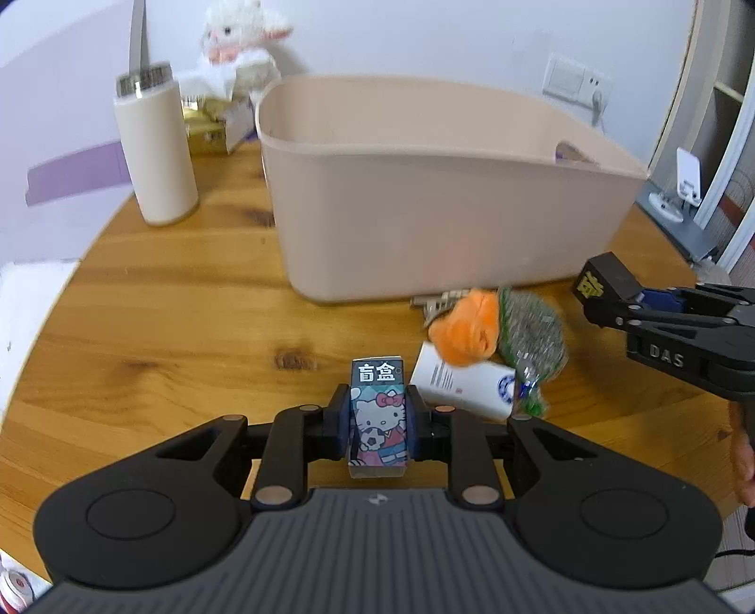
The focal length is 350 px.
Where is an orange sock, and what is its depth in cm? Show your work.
Location: (465, 337)
Edges: (453, 307), (492, 354)
Size in the image = sqrt((492 - 453)^2 + (354 - 307)^2) = 61 px
Physical size: about 3.5 cm
Depth = focal length * physical size / size in the image = 350 * 3.5 / 61 = 20.1 cm
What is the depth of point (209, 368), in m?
0.197
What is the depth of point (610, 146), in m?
0.246
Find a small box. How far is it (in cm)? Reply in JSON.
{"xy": [481, 388], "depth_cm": 18.7}
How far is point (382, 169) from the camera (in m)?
0.155
